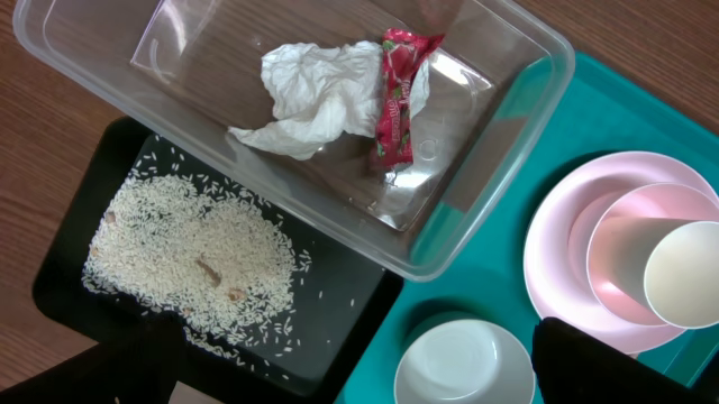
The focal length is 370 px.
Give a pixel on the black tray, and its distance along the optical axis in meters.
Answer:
(62,286), 0.326 meters

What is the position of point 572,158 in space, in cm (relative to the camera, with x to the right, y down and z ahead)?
(19.4, -4.1, 33.2)

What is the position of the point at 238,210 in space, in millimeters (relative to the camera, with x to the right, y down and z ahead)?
(-112, 6, 332)

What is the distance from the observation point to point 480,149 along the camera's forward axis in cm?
30.1

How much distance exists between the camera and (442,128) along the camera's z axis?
0.327 meters

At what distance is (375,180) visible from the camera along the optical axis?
332mm

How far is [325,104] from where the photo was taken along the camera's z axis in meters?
0.267

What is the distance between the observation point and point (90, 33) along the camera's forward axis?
0.979 feet

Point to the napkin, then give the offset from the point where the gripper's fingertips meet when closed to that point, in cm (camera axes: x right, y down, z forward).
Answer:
(316, 97), offset (-3.4, -11.7, 18.9)

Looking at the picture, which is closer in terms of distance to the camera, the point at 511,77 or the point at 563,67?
the point at 563,67

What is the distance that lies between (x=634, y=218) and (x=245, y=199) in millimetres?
322

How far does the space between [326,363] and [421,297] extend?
0.113 m

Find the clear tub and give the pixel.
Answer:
[494, 168]

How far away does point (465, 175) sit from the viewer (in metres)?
0.297

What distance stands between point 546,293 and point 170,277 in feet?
1.146

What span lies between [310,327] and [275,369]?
0.184 feet

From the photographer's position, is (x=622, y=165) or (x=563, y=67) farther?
(x=622, y=165)

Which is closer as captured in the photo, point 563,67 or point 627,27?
point 563,67

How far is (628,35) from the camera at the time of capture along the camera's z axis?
12.68 inches

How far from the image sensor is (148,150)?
1.058ft
